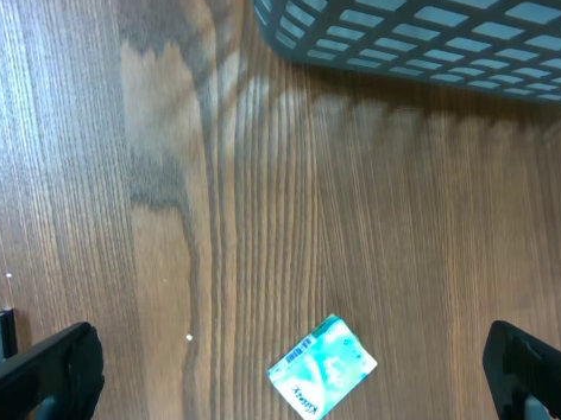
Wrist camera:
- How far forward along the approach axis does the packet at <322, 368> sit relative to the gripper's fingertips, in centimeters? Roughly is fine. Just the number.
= 15
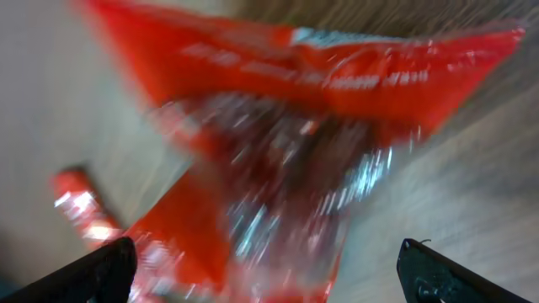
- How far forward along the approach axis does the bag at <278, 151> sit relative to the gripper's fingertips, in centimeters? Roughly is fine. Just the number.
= 4
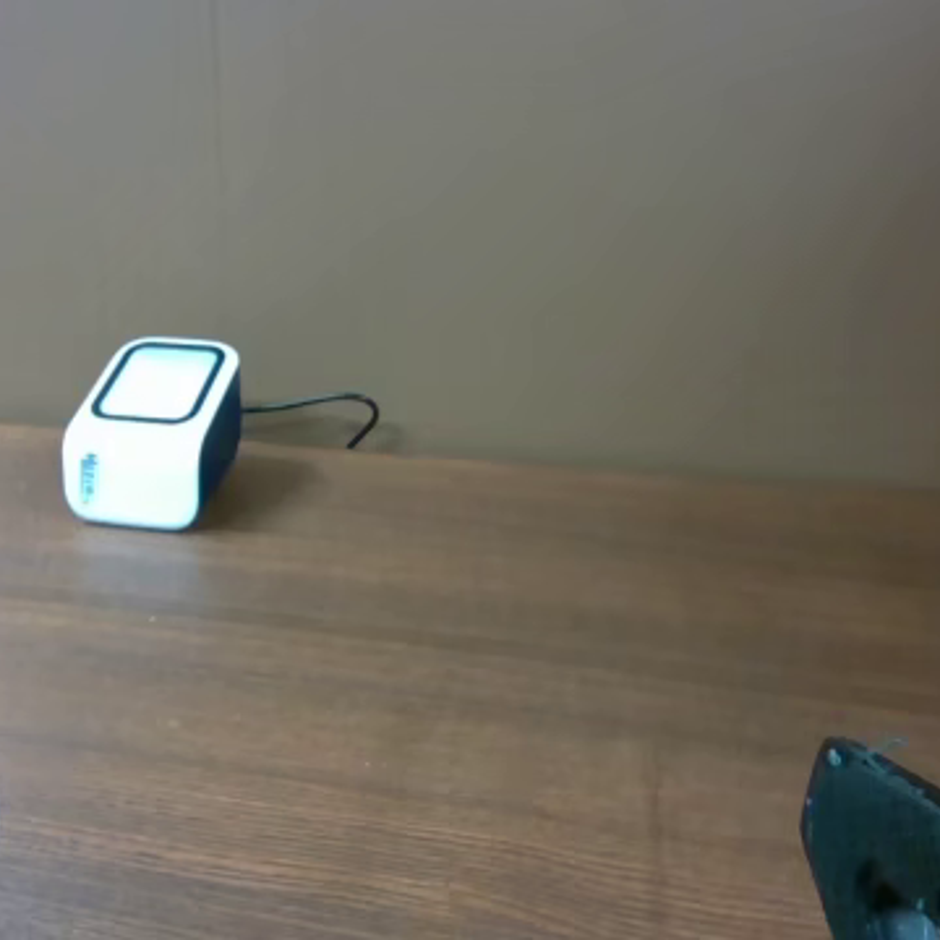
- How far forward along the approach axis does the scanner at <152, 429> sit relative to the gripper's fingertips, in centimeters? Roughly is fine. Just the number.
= 41
